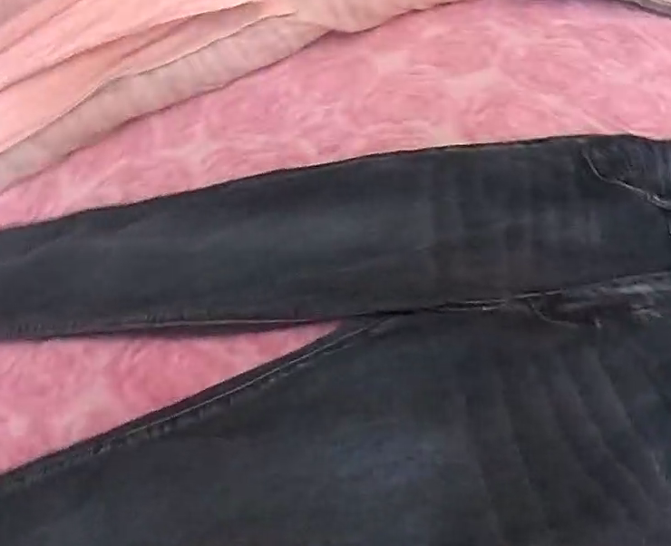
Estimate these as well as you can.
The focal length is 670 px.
### Between the spot at [128, 428] and the spot at [370, 492], what's closest to the camera?
spot at [370, 492]

### Between the spot at [156, 482] and the spot at [162, 218], what's closest to the camera?
spot at [156, 482]

### Between the spot at [28, 525] and the spot at [360, 201], what's closest to the camera?
spot at [28, 525]

### What's the depth to the spot at [374, 443] in cm? Digits only.
44.3

### How much distance lies between the spot at [374, 443] and the spot at [370, 492], point to point in cm? Digits only.
3.7

### Can you estimate how far the spot at [128, 428] is from the spot at [156, 482] in cm? Digits only.
6.3

